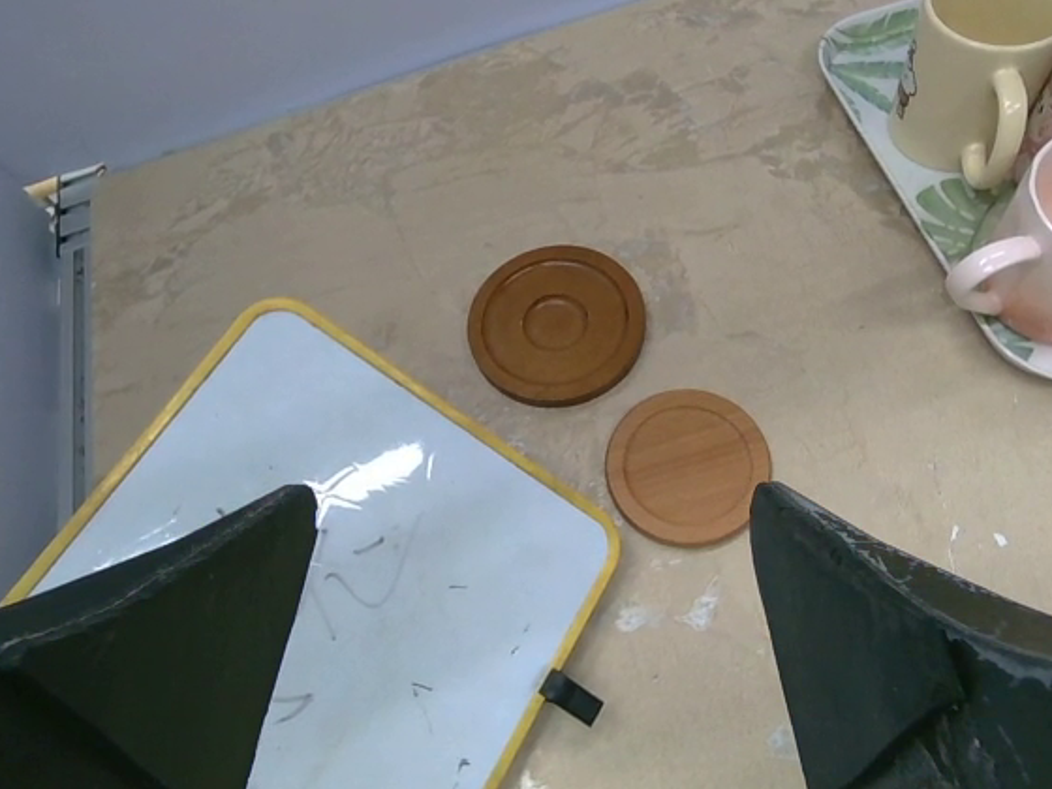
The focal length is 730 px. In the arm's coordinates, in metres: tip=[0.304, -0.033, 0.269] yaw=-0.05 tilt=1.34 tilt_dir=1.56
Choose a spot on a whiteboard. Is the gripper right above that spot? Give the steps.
Whiteboard: pixel (459, 577)
Spot straight below the gripper: (620, 668)
Error right in the picture ≈ -0.069 m
Error up in the picture ≈ 0.033 m
Picture right, in the arm's axes = (cos(yaw), sin(yaw)) = (cos(-0.05), sin(-0.05)) = (0.999, -0.050)
Picture up, in the arm's axes = (-sin(yaw), cos(yaw)) = (0.050, 0.999)
Move = error right * picture right + error up * picture up = -0.069 * (0.999, -0.050) + 0.033 * (0.050, 0.999) = (-0.067, 0.036) m
New position = tip + move = (0.304, -0.033) + (-0.067, 0.036) = (0.237, 0.003) m
Length of the move = sqrt((-0.067)^2 + 0.036^2) = 0.076 m
Lined up (within 0.02 m)? 0.076 >= 0.02, so no
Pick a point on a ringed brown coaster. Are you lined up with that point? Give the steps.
Ringed brown coaster: pixel (558, 310)
Spot straight below the gripper: (620, 668)
Error right in the picture ≈ -0.030 m
Error up in the picture ≈ 0.208 m
Picture right, in the arm's axes = (cos(yaw), sin(yaw)) = (cos(-0.05), sin(-0.05)) = (0.999, -0.050)
Picture up, in the arm's axes = (-sin(yaw), cos(yaw)) = (0.050, 0.999)
Move = error right * picture right + error up * picture up = -0.030 * (0.999, -0.050) + 0.208 * (0.050, 0.999) = (-0.020, 0.209) m
New position = tip + move = (0.304, -0.033) + (-0.020, 0.209) = (0.284, 0.176) m
Length of the move = sqrt((-0.020)^2 + 0.209^2) = 0.210 m
Lined up (within 0.02 m)? 0.210 >= 0.02, so no
